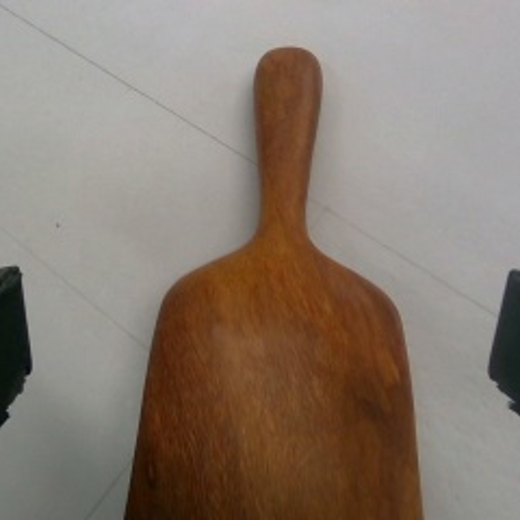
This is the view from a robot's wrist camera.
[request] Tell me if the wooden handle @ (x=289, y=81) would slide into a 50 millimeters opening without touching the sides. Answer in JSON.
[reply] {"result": true}
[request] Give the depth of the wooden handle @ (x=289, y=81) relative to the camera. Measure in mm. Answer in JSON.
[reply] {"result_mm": 200}
